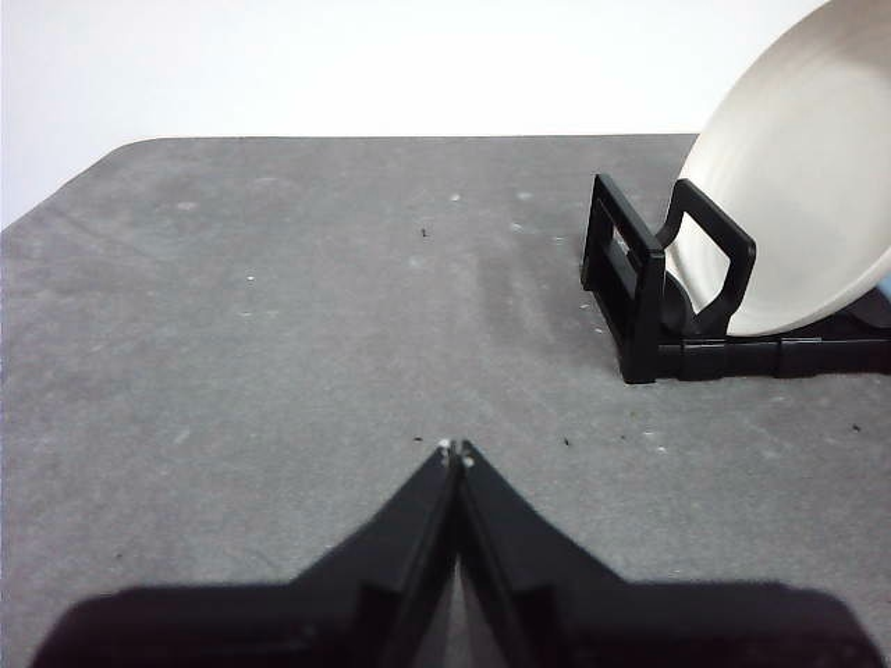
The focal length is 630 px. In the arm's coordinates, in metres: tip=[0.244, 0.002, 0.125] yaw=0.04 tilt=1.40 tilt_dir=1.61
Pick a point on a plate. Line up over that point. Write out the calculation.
Plate: at (790, 156)
Spot straight below the gripper: below the picture
Gap right in the picture ≈ 0.201 m
Gap up in the picture ≈ 0.291 m
Picture right, in the arm's axes = (cos(yaw), sin(yaw)) = (cos(0.04), sin(0.04)) = (0.999, 0.040)
Picture up, in the arm's axes = (-sin(yaw), cos(yaw)) = (-0.040, 0.999)
Move = gap right × picture right + gap up × picture up = 0.201 × (0.999, 0.040) + 0.291 × (-0.040, 0.999) = (0.189, 0.299) m
Goal = tip + move = (0.244, 0.002) + (0.189, 0.299) = (0.433, 0.301) m
Length of the move = √(0.189² + 0.299²) = 0.354 m
Lined up already (within 0.02 m)? 0.354 ≥ 0.02, so no
